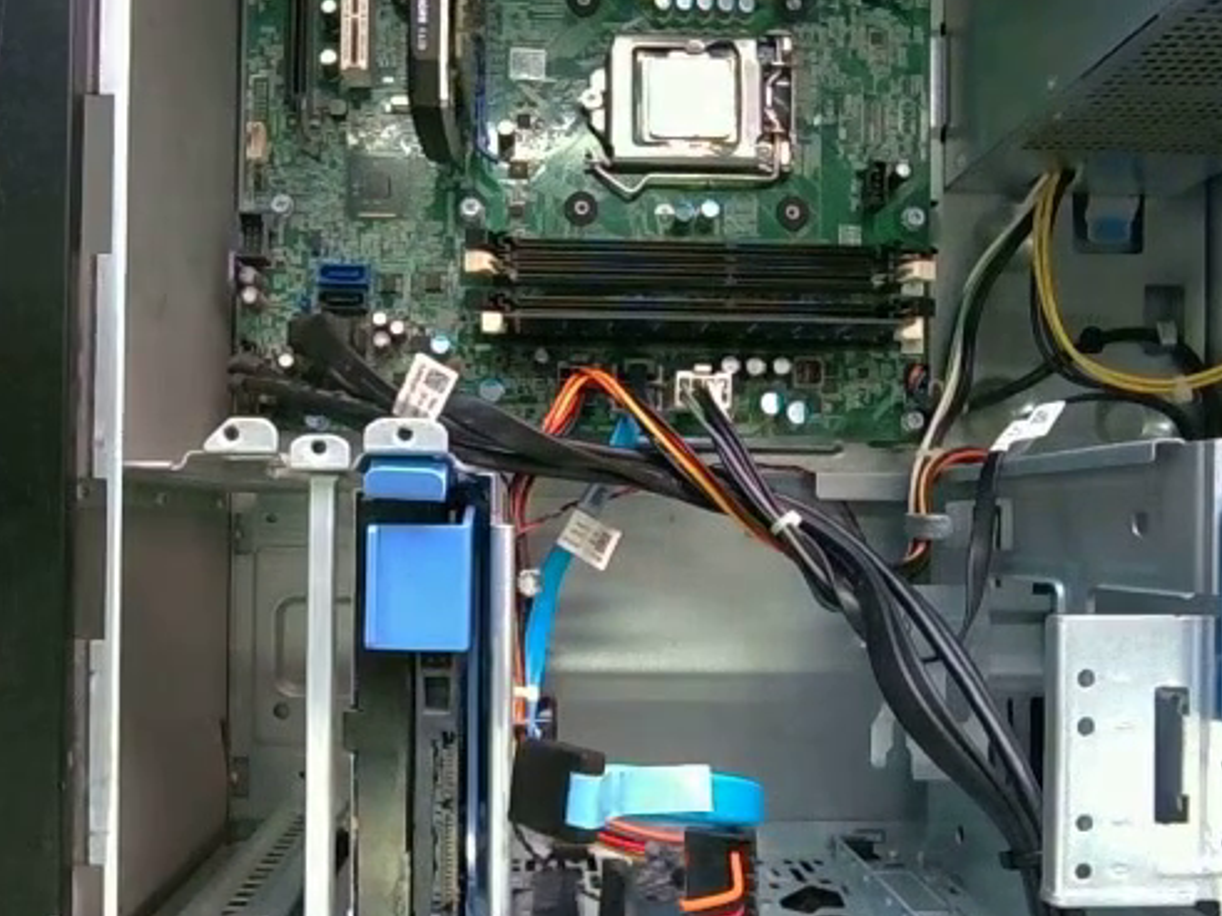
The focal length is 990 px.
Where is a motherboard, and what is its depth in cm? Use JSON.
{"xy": [548, 145], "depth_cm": 34.5}
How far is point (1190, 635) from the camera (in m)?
0.202
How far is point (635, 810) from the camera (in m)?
0.160
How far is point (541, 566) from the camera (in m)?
0.324
